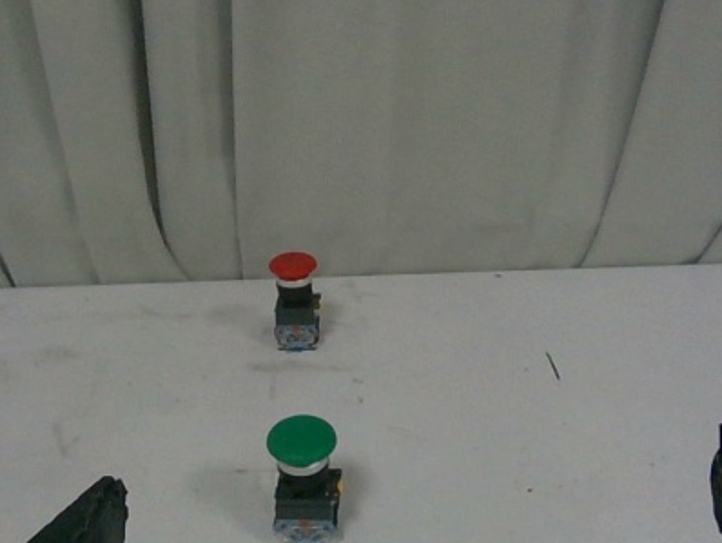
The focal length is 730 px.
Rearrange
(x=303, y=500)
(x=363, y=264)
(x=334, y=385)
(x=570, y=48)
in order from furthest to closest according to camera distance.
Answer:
(x=363, y=264) → (x=570, y=48) → (x=334, y=385) → (x=303, y=500)

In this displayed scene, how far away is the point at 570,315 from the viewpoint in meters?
0.65

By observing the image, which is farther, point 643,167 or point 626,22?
point 643,167

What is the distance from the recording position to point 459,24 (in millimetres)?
579

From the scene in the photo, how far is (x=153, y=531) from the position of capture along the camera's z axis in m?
0.43

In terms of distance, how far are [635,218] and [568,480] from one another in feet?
1.02

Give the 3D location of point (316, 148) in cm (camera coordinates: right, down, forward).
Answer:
(-3.9, -10.6, 63.2)

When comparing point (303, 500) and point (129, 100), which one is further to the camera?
point (129, 100)

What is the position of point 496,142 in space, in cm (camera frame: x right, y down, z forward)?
(11.6, -11.0, 63.6)

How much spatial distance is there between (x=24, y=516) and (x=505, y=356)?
1.225 feet

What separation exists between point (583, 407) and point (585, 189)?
0.23 m

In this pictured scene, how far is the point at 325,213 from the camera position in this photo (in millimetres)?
671

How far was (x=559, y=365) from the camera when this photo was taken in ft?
1.89

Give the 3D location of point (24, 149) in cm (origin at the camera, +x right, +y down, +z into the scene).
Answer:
(-29.1, -10.5, 62.0)

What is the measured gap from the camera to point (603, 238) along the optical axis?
2.289 ft

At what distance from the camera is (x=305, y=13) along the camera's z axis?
1.870 ft

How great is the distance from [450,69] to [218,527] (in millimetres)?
394

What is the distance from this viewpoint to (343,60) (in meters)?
0.59

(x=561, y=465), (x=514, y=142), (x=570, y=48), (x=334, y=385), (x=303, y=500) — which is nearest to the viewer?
(x=303, y=500)

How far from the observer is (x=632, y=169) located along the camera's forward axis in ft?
2.13

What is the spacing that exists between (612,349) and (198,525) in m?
0.36

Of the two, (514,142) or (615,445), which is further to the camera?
(514,142)

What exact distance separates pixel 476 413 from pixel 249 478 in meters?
0.17
